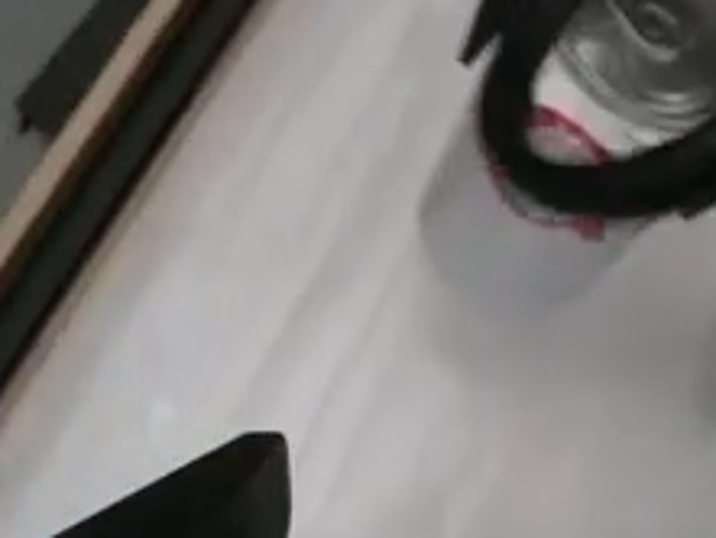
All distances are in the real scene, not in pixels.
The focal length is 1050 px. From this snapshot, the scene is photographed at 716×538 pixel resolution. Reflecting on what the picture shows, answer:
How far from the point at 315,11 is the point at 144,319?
0.466 ft

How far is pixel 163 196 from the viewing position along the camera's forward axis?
41.9 centimetres

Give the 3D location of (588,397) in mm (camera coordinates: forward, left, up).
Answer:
(395, -89, -49)

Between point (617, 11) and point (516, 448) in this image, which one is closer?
point (617, 11)

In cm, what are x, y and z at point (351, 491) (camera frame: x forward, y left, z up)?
(38.9, 0.1, -8.2)

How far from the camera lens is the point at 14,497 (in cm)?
39.2

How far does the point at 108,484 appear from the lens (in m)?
0.392

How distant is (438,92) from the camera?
427 millimetres

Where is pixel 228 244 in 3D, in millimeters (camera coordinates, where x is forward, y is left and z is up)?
(414, 48, 9)

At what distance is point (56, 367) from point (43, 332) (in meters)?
0.014

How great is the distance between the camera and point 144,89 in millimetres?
418

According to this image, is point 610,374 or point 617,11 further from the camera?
point 610,374

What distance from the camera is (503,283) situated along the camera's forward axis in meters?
0.407

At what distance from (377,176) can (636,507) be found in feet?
0.534

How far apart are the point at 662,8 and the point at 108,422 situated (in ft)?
0.825

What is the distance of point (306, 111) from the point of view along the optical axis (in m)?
0.427

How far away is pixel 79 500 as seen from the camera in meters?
0.391

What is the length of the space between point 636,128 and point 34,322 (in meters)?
0.244

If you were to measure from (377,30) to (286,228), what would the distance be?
0.091 m

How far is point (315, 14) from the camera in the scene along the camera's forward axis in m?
0.437
